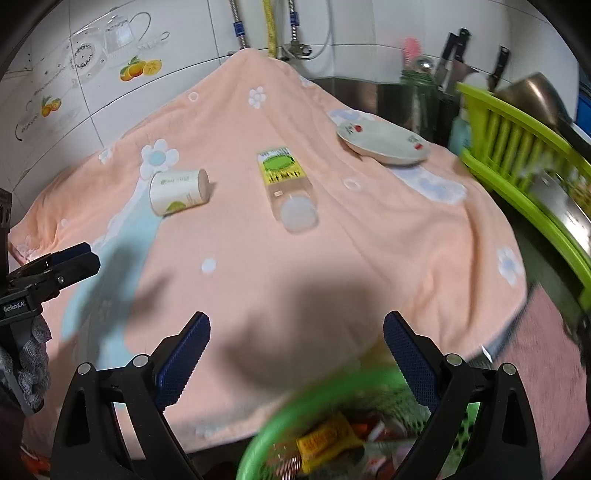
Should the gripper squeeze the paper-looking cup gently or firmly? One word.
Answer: Gently
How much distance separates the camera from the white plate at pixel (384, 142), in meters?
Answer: 0.394 metres
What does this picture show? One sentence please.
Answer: Two black grippers with blue pads reach toward a tiled kitchen counter covered by a peach floral cloth, with a cup, a bottle and a plate on it and green baskets nearby.
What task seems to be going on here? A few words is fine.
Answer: Probably tidying up a kitchen counter
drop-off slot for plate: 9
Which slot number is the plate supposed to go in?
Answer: The plate should go in slot 9.
